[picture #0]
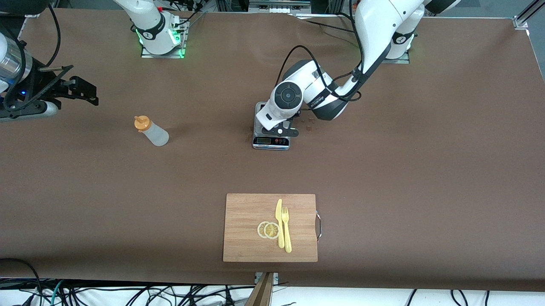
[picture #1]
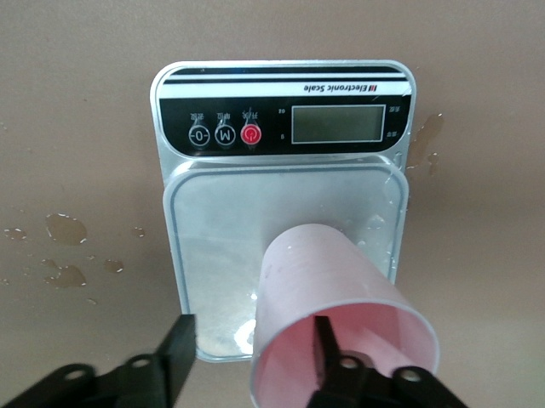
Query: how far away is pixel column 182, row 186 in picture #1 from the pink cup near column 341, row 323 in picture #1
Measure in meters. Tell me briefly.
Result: About 0.118m apart.
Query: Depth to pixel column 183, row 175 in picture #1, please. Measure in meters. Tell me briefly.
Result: 0.182m or so.
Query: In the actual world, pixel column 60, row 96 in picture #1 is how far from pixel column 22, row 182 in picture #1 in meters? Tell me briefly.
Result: Straight line: 0.064m.
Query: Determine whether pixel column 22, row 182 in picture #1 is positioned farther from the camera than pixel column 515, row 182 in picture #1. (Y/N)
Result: N
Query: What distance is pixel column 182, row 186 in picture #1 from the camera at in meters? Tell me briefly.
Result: 0.184m.
